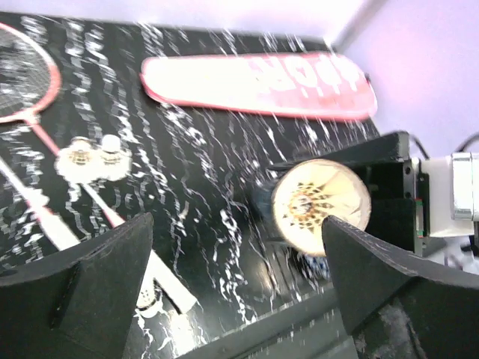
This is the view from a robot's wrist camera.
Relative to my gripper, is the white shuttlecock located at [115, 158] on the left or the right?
left

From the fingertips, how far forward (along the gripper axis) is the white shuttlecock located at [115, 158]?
approximately 25.9 centimeters

